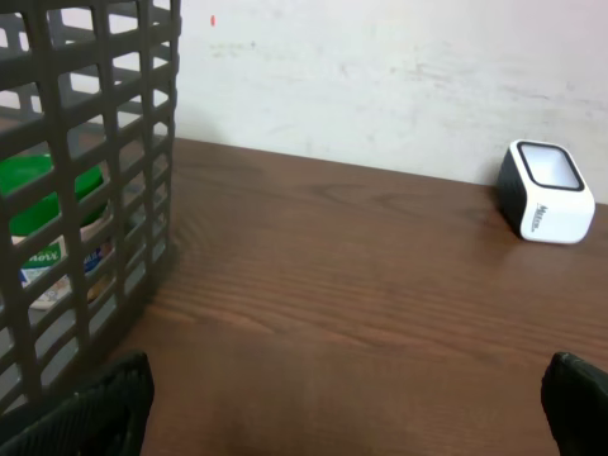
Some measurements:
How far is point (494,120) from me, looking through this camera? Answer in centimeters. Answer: 54.5
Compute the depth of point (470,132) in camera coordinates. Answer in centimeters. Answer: 55.8
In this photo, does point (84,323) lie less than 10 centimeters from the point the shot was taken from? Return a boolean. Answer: false
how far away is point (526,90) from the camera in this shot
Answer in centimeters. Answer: 52.0
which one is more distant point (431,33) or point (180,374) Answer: point (431,33)
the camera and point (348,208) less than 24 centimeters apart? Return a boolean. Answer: false
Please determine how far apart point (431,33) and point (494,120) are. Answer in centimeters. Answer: 14.8
